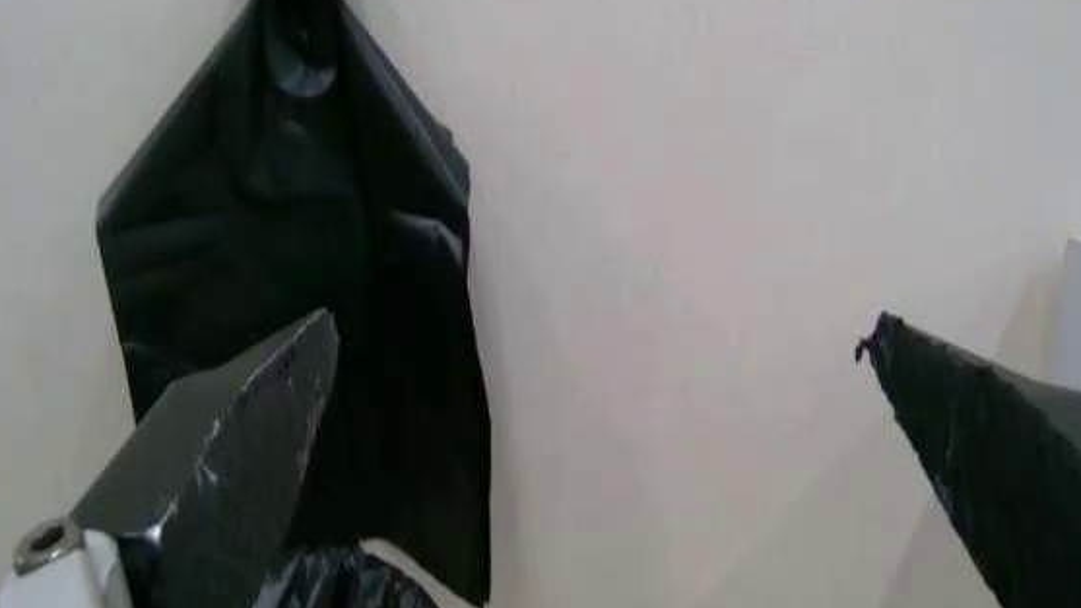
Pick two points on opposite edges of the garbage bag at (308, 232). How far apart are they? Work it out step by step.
Real span ≈ 25.8 cm
Edge pixels: (102, 249), (468, 219)
Apparent span = √((468 - 102)² + (249 - 219)²) = 367 px
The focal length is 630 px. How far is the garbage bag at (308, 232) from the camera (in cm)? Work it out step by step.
Depth = focal length × real span / apparent span = 630 × 25.8 / 367 = 44.3 cm
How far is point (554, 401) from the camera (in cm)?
53.8
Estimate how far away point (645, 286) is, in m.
0.519
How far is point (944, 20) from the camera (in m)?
0.477
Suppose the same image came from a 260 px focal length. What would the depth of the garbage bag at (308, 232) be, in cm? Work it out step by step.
Depth = focal length × real span / apparent span = 260 × 25.8 / 367 = 18.3 cm
